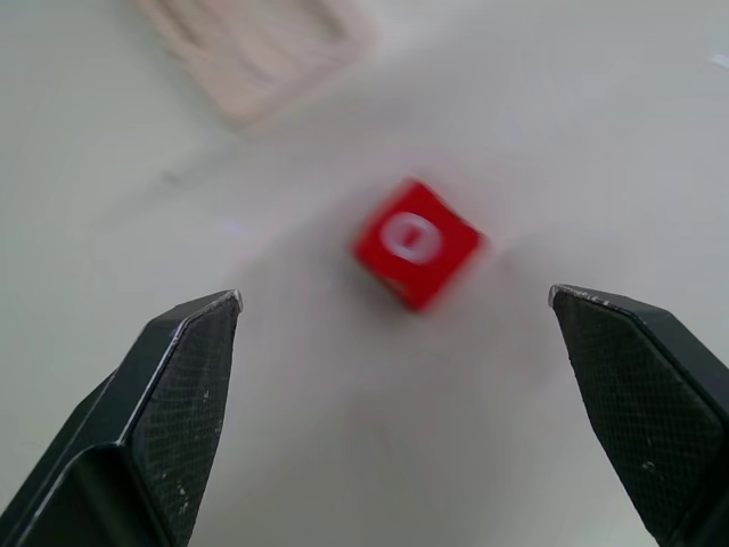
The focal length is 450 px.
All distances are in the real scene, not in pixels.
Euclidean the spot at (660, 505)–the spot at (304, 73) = 5.7 in.
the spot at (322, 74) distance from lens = 5.8 in.
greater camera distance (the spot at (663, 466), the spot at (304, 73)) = The spot at (304, 73).
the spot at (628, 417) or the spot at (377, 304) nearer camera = The spot at (628, 417).
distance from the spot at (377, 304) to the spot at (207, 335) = 2.2 in.
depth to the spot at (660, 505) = 2.6 in.
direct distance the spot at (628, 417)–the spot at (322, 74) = 5.1 in.
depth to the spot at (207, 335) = 3.2 in.
